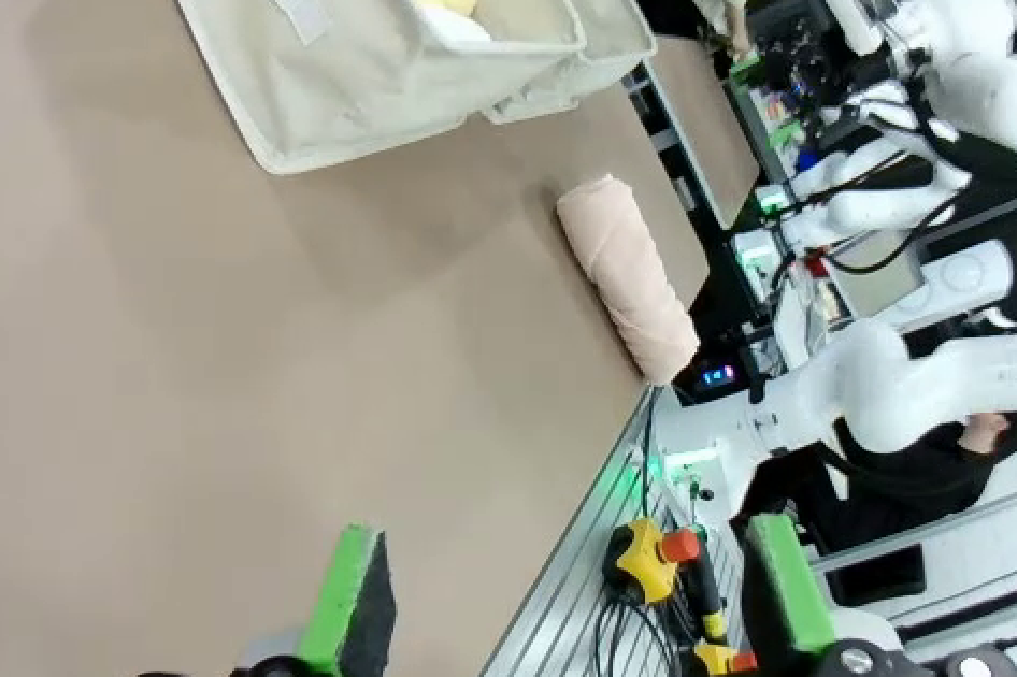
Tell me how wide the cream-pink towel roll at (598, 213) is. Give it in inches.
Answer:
Approx. 2.7 inches
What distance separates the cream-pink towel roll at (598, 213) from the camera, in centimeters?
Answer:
Approx. 74.4 centimeters
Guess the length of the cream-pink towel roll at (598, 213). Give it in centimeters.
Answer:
Approx. 21.4 centimeters
